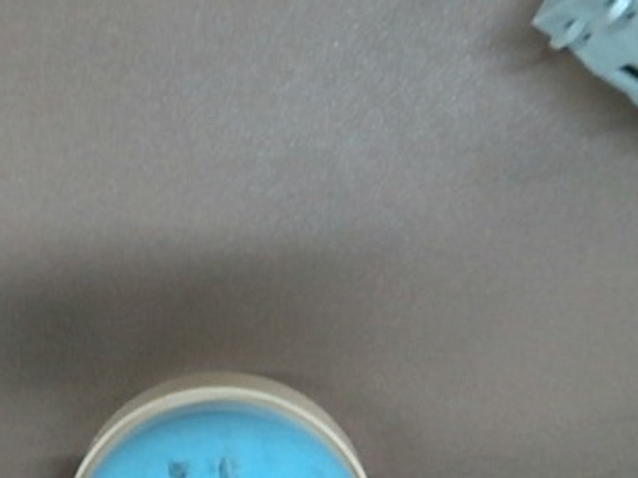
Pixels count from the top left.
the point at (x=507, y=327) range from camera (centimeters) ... 17.1
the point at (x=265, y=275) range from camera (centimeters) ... 16.5
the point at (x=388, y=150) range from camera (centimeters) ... 16.7
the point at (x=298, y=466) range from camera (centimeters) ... 14.1
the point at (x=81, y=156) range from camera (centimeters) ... 15.9
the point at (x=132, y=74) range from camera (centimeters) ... 16.0
